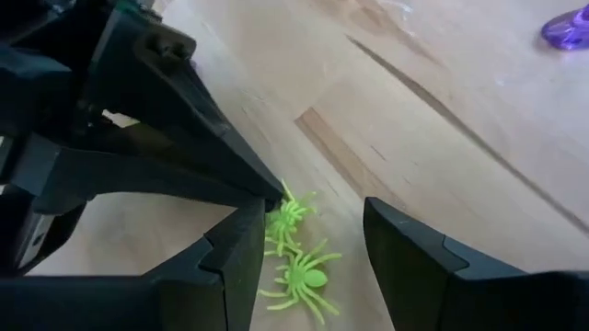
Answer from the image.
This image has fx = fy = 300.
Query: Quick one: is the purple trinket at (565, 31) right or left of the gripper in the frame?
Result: right
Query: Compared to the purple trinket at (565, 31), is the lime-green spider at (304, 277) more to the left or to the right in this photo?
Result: left
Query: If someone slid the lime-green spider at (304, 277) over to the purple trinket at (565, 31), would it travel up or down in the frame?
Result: up
